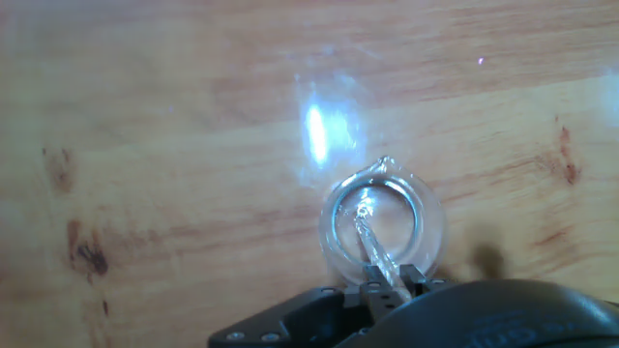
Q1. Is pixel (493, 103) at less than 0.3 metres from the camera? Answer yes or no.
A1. no

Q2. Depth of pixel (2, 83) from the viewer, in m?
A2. approximately 0.428 metres

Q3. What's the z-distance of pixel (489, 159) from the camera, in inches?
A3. approximately 15.8 inches

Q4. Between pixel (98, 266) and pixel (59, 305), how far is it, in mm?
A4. approximately 53 millimetres

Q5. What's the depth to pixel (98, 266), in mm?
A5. approximately 417 millimetres

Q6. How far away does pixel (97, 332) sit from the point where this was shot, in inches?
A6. approximately 16.3 inches

